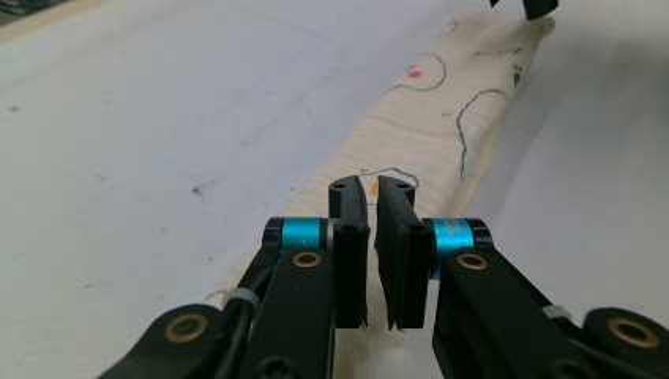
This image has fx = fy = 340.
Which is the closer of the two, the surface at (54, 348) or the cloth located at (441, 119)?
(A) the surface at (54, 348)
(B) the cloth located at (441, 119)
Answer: A
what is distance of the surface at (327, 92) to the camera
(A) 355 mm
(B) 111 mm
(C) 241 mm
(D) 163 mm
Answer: C
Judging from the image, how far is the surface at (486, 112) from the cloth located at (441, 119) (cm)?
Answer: 2.6 cm
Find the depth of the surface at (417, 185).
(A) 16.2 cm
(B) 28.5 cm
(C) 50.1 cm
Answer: A
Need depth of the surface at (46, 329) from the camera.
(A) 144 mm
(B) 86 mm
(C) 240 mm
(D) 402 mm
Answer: A
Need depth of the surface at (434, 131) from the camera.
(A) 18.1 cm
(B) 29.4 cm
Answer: A
